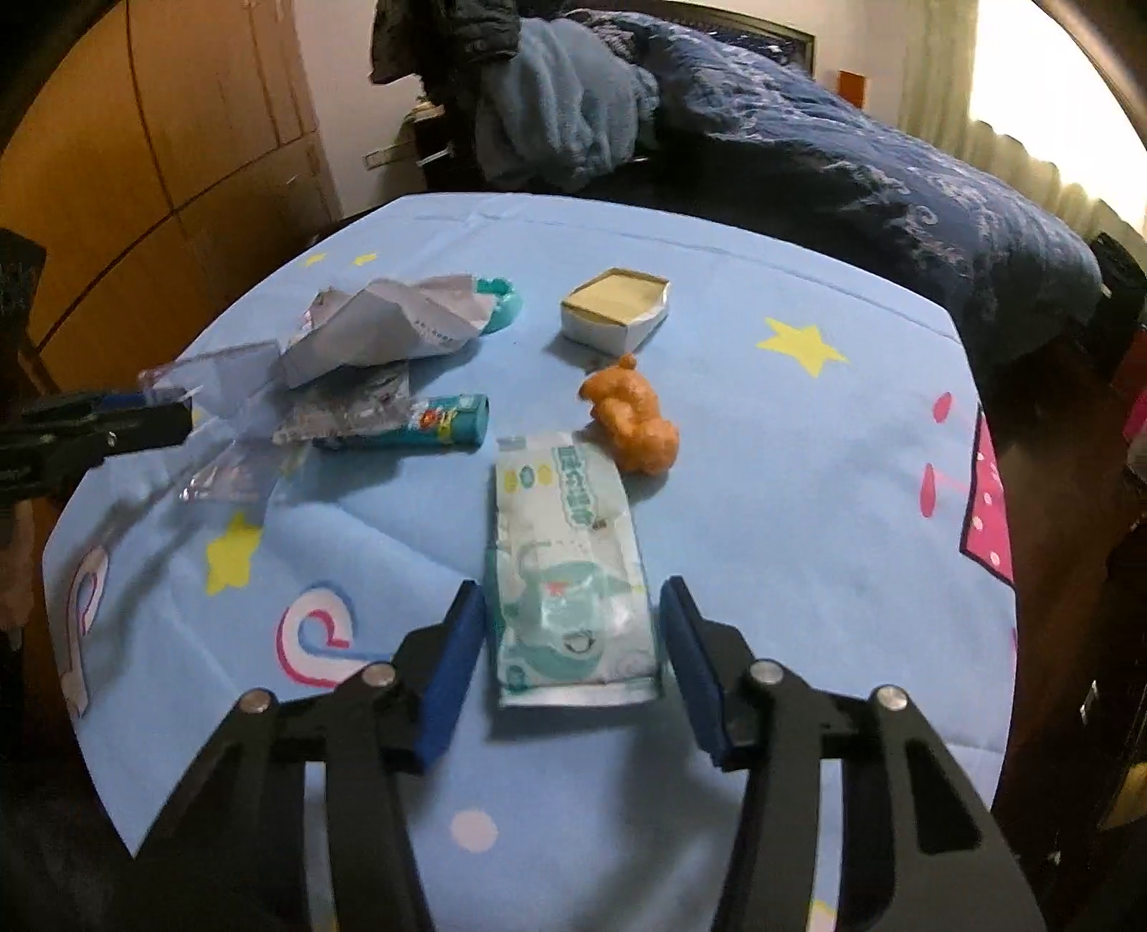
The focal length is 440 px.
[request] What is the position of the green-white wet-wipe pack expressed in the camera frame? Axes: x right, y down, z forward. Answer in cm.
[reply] -0.2, 2.6, 11.7
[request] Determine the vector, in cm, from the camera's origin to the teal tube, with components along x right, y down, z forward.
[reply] -5.7, -2.1, 16.6
